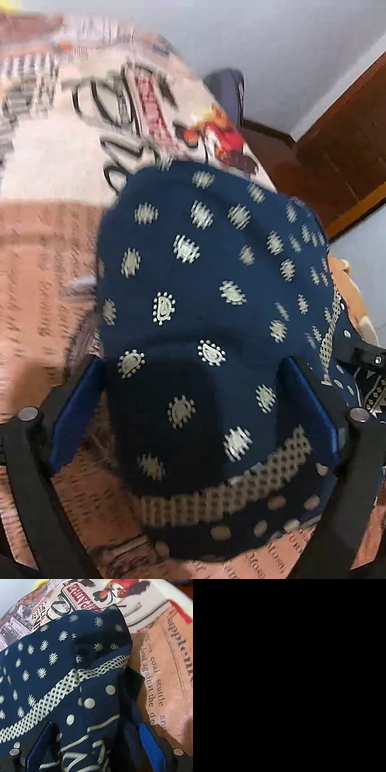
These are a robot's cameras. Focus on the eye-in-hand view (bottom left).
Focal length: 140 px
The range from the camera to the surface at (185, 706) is 10.8 centimeters.
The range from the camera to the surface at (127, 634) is 15.7 centimeters.
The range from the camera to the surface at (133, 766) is 9.9 centimeters.
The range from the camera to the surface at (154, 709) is 13.0 centimeters.
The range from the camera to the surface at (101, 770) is 8.3 centimeters.
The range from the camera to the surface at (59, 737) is 10.2 centimeters.
